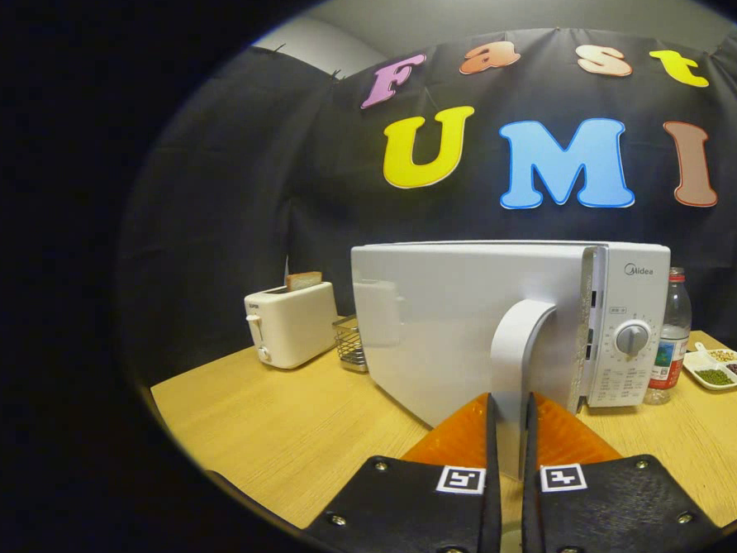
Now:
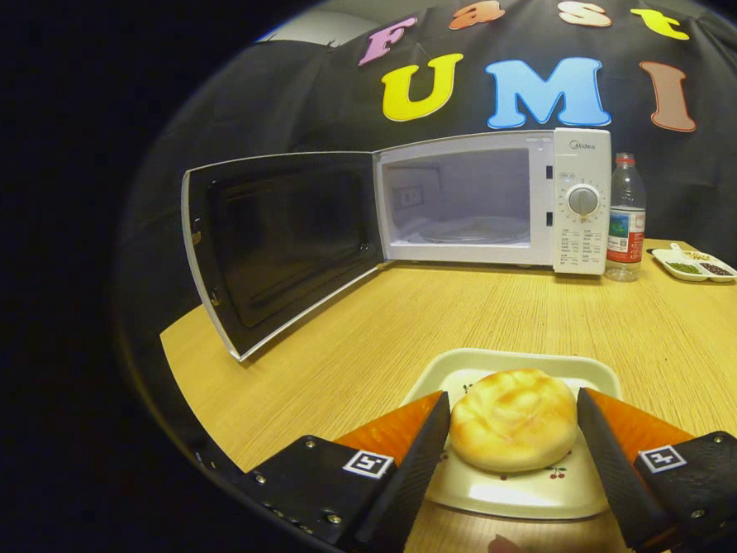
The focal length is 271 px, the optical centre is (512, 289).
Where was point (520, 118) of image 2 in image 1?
[536, 197]
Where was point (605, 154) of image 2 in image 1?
[662, 281]
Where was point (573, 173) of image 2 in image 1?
[625, 306]
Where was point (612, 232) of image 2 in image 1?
[656, 363]
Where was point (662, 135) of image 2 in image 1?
[685, 214]
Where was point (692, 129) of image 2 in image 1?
[714, 202]
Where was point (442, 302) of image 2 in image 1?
hidden
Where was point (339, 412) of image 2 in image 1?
out of view
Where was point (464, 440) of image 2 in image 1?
out of view
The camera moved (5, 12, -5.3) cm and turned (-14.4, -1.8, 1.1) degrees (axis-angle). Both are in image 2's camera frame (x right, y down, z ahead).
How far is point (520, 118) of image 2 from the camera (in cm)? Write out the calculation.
Match in image 1: (536, 197)
Lens distortion: too large to triangulate
Depth ≈ 60.4 cm
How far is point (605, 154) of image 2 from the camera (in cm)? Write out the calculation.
Match in image 1: (662, 281)
Lens distortion: too large to triangulate
Depth ≈ 29.3 cm
